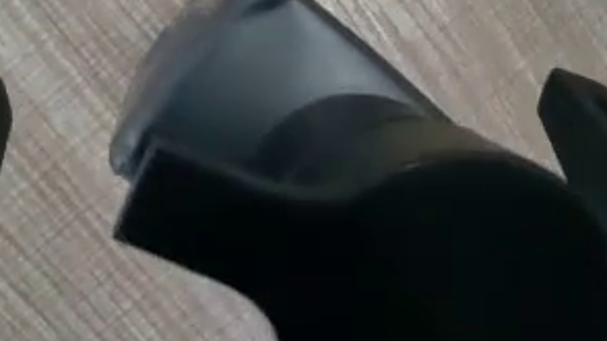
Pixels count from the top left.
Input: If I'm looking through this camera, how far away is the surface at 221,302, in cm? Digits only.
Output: 20.8
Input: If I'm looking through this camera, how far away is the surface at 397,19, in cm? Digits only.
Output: 18.8
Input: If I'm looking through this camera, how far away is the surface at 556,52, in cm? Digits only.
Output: 19.8
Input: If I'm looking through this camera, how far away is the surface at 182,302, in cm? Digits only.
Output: 20.4
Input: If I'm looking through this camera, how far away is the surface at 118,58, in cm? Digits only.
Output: 18.1
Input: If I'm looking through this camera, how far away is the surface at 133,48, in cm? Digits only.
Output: 18.1
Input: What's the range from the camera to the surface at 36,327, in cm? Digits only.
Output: 19.5
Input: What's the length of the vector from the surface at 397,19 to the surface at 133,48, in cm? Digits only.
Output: 7.3
